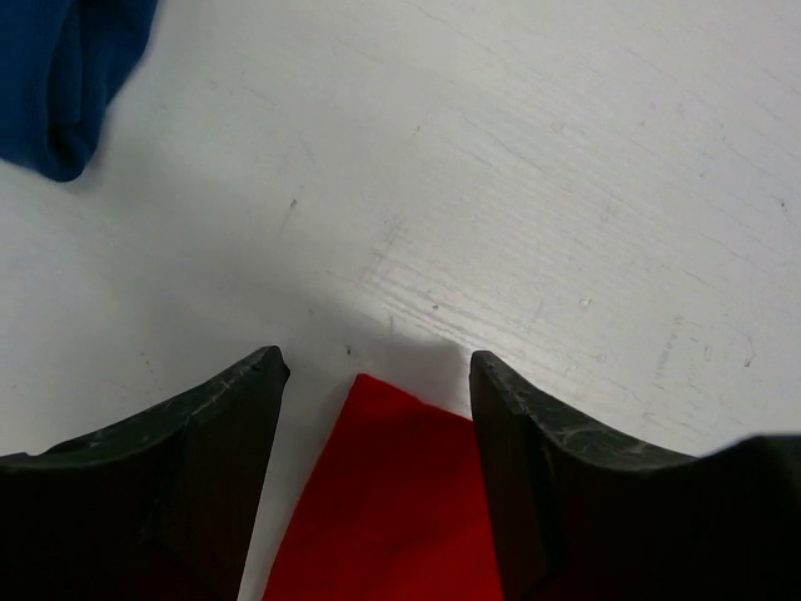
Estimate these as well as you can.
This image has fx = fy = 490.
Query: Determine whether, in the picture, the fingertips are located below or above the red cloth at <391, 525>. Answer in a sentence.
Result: The fingertips appear above the red cloth at <391, 525> in the picture.
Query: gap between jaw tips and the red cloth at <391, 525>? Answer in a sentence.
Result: Distance from the claw tips to the red cloth at <391, 525> is estimated at 54 mm.
